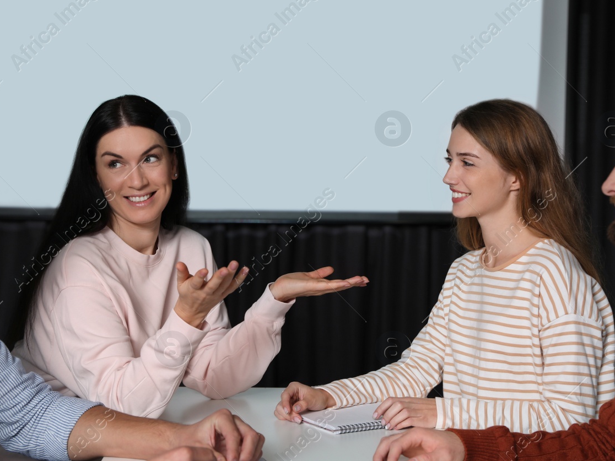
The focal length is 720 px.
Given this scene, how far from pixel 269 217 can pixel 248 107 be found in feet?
1.83

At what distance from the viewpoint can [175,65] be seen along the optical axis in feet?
11.6

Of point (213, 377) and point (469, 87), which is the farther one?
point (469, 87)

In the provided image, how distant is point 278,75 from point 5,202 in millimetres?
1511

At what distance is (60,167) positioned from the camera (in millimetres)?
3528

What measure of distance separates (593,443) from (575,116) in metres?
2.65

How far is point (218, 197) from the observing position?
3645mm

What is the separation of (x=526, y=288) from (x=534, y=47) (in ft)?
7.80

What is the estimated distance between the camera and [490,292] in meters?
1.82

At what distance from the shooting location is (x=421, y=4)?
3631 millimetres

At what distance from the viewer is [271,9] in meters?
3.59

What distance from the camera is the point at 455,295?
76.6 inches

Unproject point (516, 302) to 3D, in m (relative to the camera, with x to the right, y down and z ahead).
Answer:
(0.49, 0.17, 1.72)

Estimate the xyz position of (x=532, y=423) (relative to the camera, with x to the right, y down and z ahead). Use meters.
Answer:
(0.47, 0.41, 1.53)

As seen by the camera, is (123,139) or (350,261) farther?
(350,261)

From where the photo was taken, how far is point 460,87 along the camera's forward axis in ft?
12.0

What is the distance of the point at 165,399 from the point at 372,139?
7.58 feet

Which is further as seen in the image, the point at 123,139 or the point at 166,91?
the point at 166,91

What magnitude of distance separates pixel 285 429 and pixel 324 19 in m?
2.60

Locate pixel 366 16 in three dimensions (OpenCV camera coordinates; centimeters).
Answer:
(29, -107, 363)

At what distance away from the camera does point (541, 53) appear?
3.74 metres
